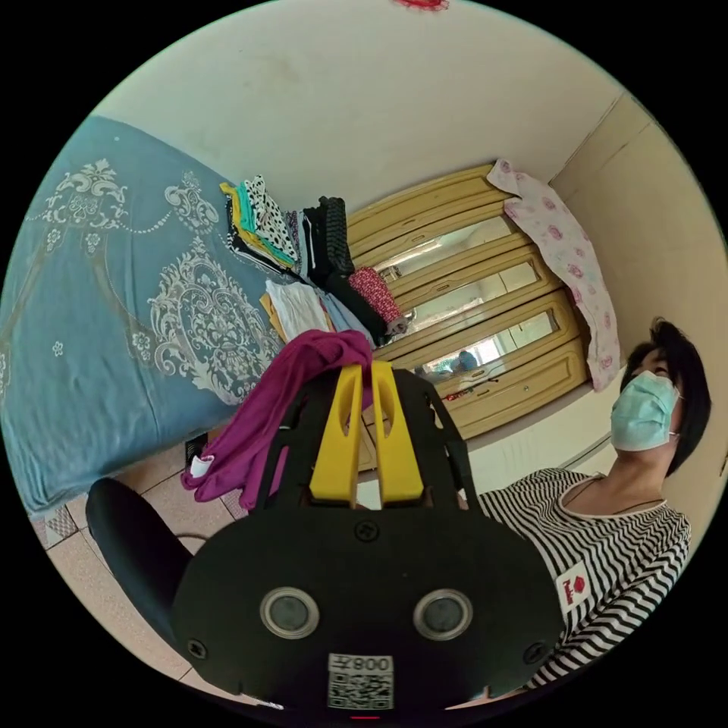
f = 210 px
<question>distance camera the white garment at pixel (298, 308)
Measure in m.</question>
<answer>Somewhere near 0.780 m.</answer>
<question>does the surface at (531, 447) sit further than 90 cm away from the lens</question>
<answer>Yes</answer>
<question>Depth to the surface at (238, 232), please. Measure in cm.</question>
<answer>Maybe 57.4 cm.</answer>
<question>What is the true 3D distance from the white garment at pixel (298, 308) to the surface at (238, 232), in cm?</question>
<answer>It's about 36.9 cm.</answer>
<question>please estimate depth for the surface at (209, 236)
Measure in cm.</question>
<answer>The camera is 47.8 cm from the surface at (209, 236).</answer>
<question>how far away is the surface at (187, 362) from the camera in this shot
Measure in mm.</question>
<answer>Maybe 333 mm.</answer>
